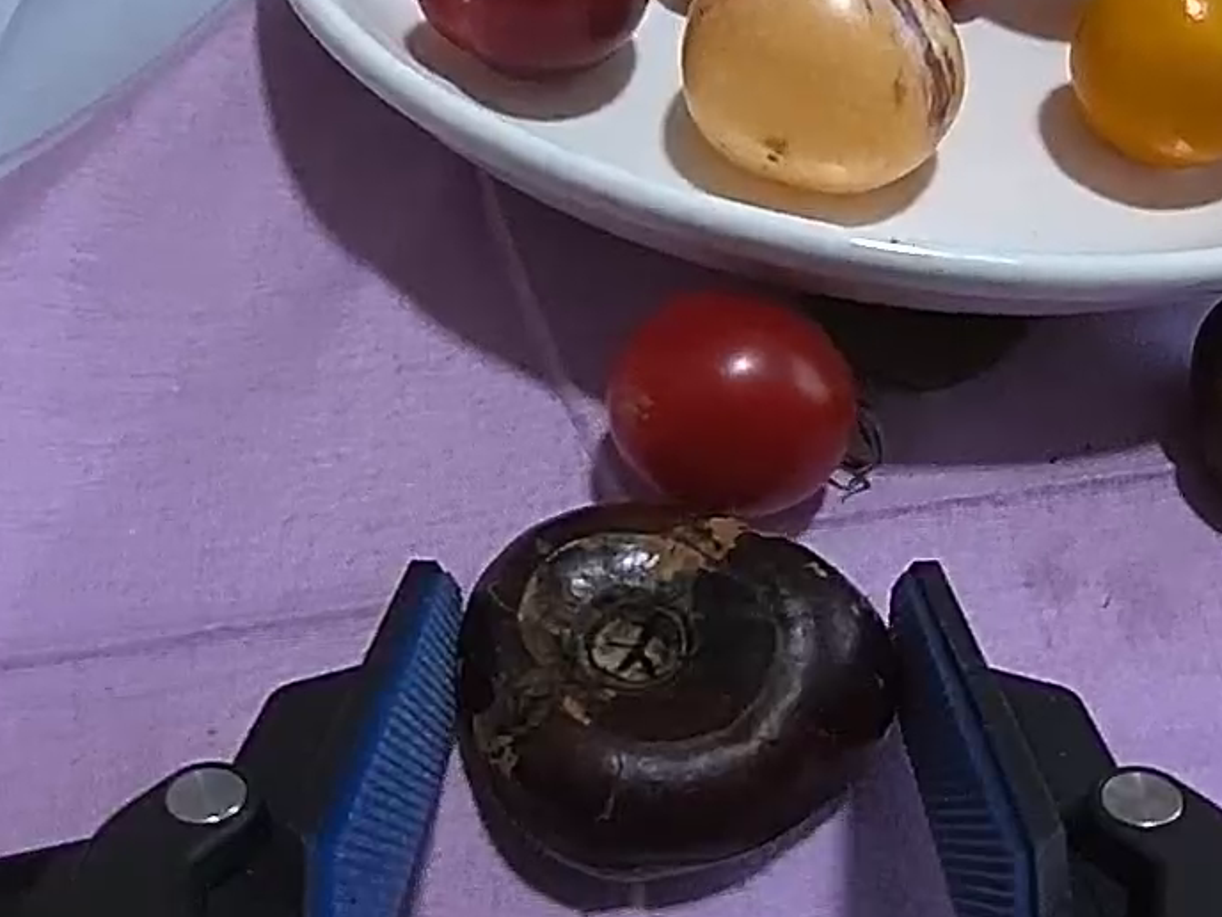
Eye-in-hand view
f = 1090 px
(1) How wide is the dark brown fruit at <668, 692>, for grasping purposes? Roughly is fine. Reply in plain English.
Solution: Just about 47mm.
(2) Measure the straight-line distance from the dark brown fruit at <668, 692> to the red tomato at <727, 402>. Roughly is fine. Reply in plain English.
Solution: Roughly 36mm.
